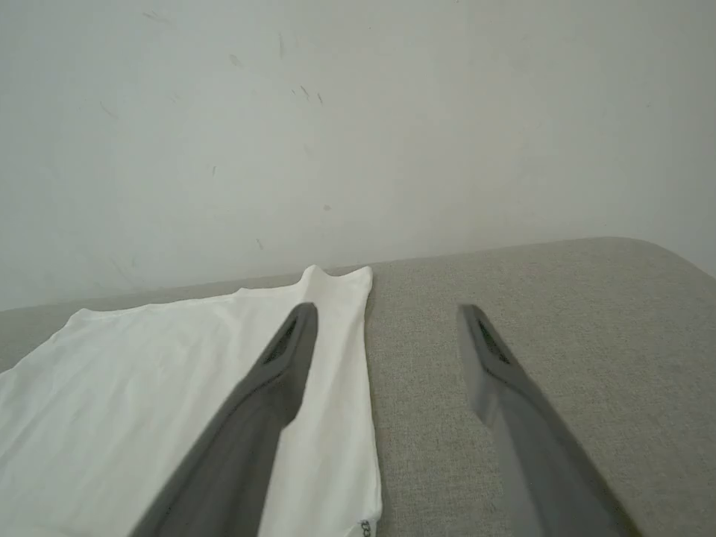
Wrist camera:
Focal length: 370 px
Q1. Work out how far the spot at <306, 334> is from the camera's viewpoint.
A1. Roughly 98 mm.

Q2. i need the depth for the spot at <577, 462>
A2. Approximately 58 mm.

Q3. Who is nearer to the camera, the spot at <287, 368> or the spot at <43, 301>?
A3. The spot at <287, 368> is in front.

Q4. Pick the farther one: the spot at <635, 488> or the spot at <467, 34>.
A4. The spot at <467, 34> sits farther back.

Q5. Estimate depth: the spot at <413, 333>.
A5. The camera is 320 mm from the spot at <413, 333>.

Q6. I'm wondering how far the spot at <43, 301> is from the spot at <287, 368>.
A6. Just about 860 mm.

